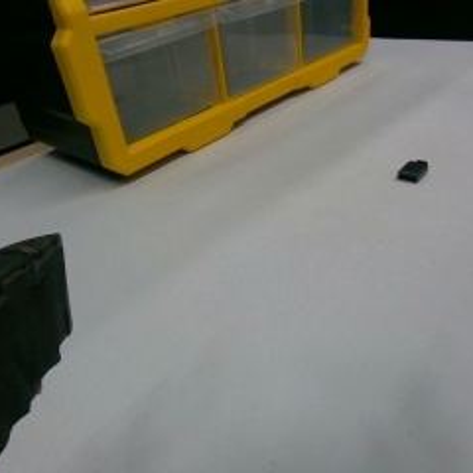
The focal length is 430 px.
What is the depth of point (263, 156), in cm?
35.4
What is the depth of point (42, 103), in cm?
35.5
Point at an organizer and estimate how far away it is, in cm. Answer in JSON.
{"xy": [172, 64], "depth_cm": 34.8}
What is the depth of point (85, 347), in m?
0.20
